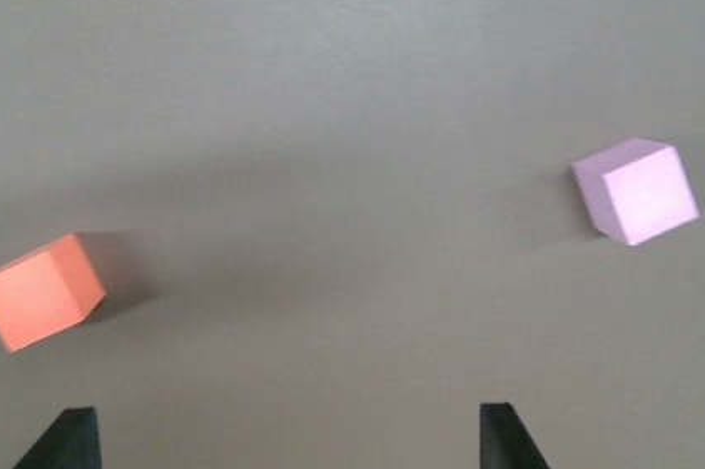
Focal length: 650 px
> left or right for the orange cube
left
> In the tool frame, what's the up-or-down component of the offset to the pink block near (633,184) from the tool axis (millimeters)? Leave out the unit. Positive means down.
-17
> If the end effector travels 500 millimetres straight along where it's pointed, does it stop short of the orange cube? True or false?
False
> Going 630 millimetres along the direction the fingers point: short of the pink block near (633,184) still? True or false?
False
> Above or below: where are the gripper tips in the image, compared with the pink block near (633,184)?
Below
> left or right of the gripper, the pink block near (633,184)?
right
